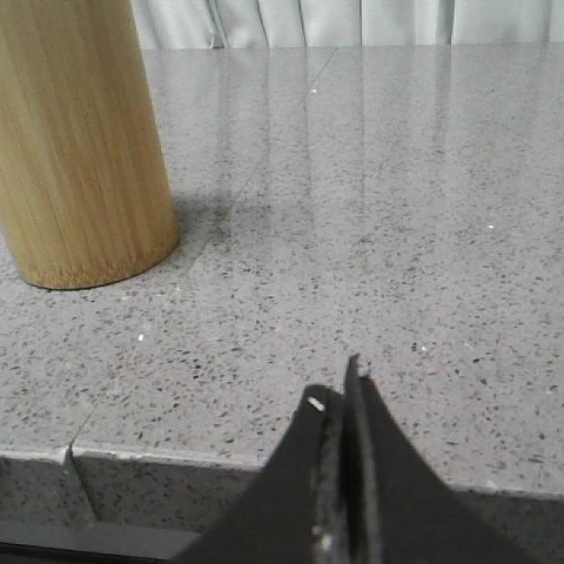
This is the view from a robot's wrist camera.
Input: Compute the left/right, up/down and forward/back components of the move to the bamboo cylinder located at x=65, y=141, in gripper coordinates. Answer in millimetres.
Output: left by 112, then up by 36, then forward by 142
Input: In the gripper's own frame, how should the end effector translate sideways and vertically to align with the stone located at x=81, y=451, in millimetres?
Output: left by 85, then down by 53
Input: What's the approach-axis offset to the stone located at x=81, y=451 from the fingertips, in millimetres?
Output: 60
